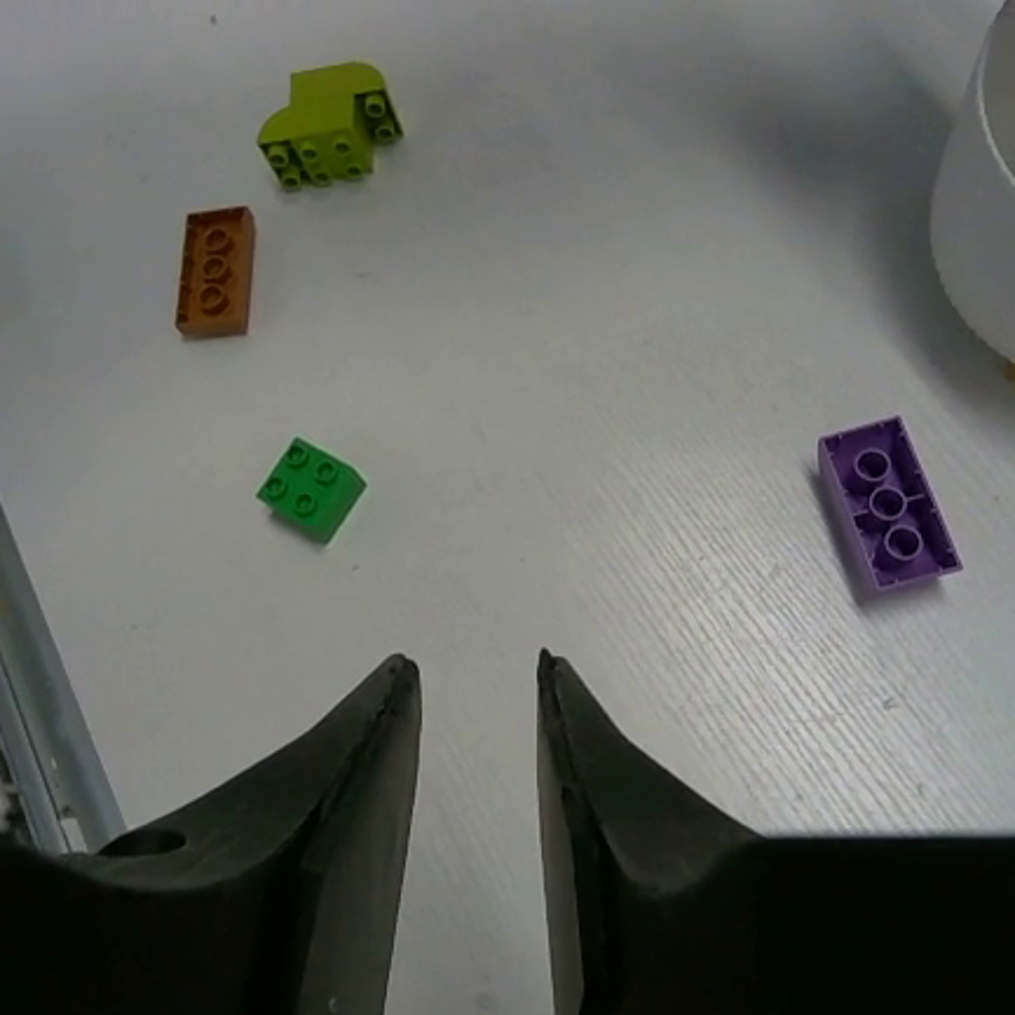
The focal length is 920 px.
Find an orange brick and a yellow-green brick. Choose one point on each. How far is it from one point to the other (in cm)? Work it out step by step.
Orange brick: at (219, 270), depth: about 44.2 cm
Yellow-green brick: at (327, 127), depth: about 42.4 cm
Gap in the image plane: about 8.2 cm
Depth gap = 44.2 - 42.4 = 1.8 cm
Distance = sqrt(gap in the image plane^2 + depth gap^2) = sqrt(8.2^2 + 1.8^2) = 8.4 cm
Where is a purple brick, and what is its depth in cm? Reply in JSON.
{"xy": [887, 502], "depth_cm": 34.7}
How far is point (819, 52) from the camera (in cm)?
42.8
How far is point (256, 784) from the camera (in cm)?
9.3
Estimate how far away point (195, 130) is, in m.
0.48
